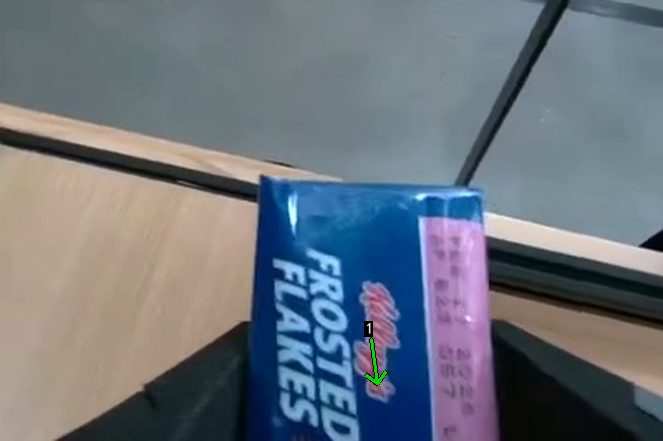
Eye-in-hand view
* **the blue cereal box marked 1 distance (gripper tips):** 0.026 m
